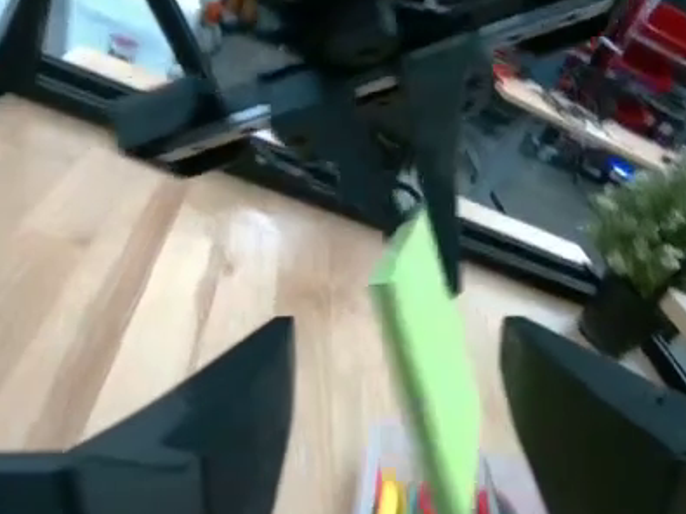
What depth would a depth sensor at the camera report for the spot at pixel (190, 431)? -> approx. 63 millimeters
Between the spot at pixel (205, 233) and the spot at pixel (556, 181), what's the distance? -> approx. 3648 millimeters
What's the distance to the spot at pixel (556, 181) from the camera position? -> approx. 3742 millimeters
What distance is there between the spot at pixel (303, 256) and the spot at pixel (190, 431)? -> approx. 449 millimeters
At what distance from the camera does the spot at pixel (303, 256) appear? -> approx. 511 millimeters
